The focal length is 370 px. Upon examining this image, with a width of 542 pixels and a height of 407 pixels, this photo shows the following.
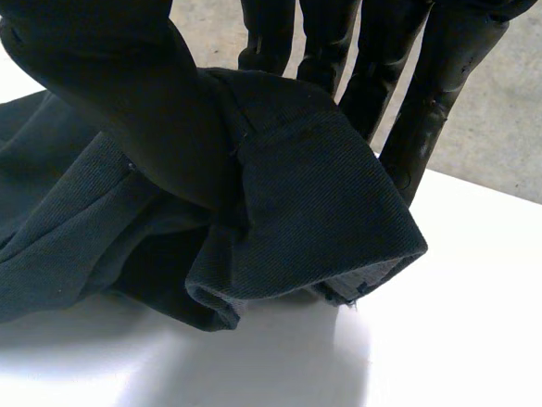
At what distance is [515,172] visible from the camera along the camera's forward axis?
2.029 ft

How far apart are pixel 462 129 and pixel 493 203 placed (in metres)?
0.154

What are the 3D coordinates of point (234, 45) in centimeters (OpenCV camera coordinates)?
(-7.2, -31.2, 72.5)

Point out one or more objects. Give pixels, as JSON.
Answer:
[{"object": "shorts", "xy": [307, 221]}]

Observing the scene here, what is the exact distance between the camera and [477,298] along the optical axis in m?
0.271

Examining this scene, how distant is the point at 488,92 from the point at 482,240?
1.107 ft

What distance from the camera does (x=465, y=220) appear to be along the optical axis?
1.431ft

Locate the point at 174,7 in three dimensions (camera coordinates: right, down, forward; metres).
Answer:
(-0.196, -0.398, 0.744)

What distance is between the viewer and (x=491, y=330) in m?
0.238

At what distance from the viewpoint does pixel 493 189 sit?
0.636 m

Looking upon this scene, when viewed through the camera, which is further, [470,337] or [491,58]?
[491,58]

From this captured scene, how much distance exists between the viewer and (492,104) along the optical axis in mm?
600

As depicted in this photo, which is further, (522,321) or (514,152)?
(514,152)

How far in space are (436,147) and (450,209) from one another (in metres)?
0.225

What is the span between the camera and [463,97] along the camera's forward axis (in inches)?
24.06

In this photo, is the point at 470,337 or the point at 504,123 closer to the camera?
the point at 470,337

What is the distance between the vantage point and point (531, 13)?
54.7 cm

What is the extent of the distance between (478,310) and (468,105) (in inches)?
18.48
